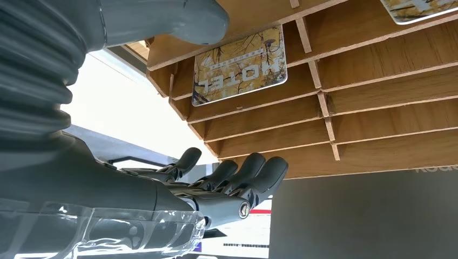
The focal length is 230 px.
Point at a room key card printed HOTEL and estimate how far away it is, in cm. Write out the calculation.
Position in the image: (239, 68)
Endpoints: (193, 78), (285, 53)
Size in pixels = sqrt((285 - 193)^2 + (78 - 53)^2) = 95 px
Actual size ≈ 5.2 cm
Depth = focal length * actual size / size in pixels = 230 * 5.2 / 95 = 12.6 cm
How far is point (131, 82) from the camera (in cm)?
26.1
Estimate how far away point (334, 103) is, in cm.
15.6
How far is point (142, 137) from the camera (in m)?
0.529
